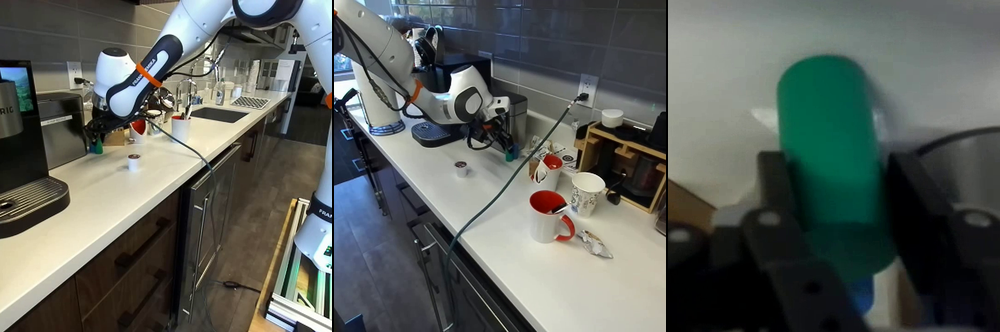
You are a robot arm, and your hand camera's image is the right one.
> Quick check: how far is the green block at pixel (826,109) from the spot at pixel (677,207)?
89mm.
> How far is the spot at pixel (688,33) from the spot at pixel (942,205)?
95mm.
> How far into the scene is the spot at pixel (942,205), counting from the camera?
142mm.
> What's the camera's distance to the green block at pixel (826,109)?
176mm.
